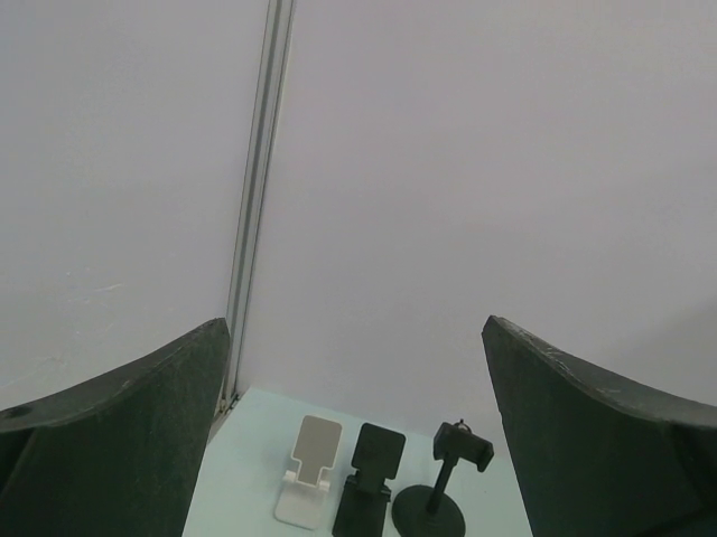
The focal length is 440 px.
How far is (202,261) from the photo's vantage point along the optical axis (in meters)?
0.652

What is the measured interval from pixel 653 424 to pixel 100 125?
1.506 feet

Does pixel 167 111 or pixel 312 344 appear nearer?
pixel 167 111

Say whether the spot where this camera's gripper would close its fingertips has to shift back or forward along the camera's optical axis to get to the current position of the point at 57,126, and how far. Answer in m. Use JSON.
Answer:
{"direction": "forward", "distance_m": 0.200}

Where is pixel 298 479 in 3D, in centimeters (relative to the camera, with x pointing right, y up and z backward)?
(-9.1, -29.5, -61.9)

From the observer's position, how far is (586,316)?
2.402ft

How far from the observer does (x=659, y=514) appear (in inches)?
2.61

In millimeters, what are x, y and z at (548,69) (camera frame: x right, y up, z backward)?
(273, 297, -637)

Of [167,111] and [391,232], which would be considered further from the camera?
[391,232]

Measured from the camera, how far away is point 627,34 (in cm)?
61.1

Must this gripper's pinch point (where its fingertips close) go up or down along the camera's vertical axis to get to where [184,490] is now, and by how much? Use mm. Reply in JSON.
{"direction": "down", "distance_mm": 39}

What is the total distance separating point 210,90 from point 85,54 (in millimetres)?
207

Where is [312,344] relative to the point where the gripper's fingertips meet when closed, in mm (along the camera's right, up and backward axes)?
(-92, -117, -672)

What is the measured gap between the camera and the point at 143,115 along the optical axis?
44.7cm

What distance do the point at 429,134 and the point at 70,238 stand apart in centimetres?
50.8

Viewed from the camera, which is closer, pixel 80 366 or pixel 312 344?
pixel 80 366

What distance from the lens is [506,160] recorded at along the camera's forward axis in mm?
681

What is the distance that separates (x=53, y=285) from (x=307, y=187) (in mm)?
428

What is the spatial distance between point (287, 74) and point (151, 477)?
69.8 centimetres

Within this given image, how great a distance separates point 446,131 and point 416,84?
85 mm

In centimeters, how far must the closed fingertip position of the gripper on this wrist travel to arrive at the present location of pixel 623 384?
8.2

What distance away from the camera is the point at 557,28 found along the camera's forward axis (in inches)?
24.47

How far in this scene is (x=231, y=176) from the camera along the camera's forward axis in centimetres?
67.8

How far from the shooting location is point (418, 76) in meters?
0.665

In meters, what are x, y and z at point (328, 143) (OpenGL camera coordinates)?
(-0.055, 0.209, -0.712)

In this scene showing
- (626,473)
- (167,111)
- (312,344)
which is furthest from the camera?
(312,344)

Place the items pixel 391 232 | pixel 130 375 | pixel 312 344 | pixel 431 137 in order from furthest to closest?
1. pixel 312 344
2. pixel 391 232
3. pixel 431 137
4. pixel 130 375
